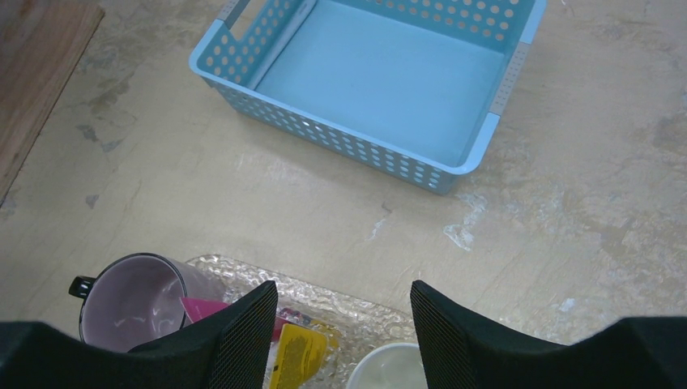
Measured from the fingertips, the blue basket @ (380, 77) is 32.4 cm away.
